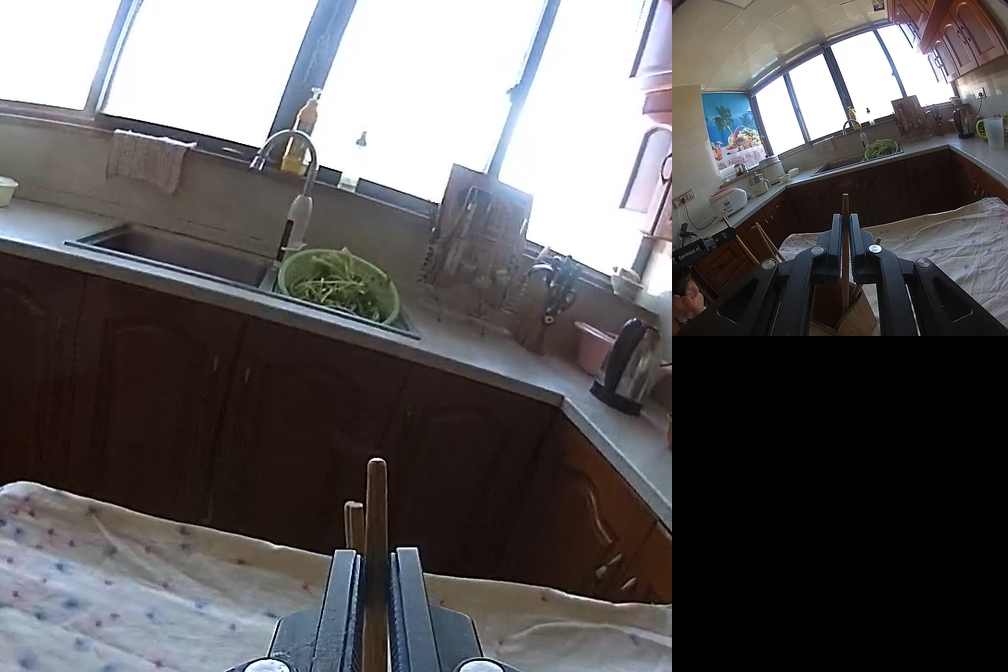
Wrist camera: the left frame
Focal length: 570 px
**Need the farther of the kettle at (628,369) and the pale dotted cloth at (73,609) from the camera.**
kettle

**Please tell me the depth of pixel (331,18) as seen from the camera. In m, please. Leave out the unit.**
1.661

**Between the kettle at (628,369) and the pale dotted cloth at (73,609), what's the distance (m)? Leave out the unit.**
1.298

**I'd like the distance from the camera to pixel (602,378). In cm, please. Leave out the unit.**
129.0

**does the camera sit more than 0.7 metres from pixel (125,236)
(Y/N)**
Y

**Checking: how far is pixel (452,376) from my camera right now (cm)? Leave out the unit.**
120.5

